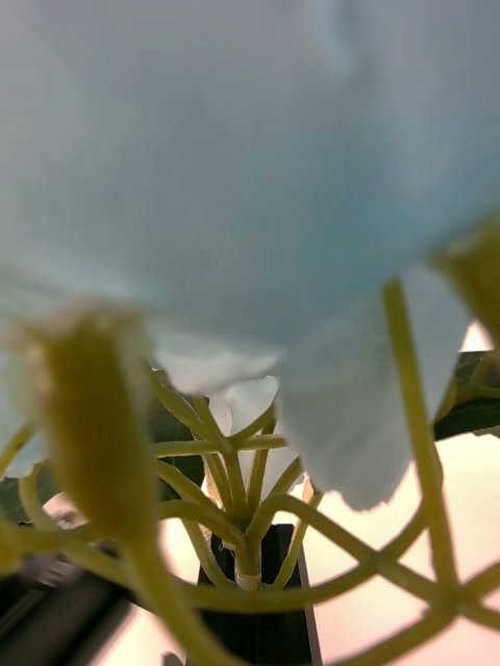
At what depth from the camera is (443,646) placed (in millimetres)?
318
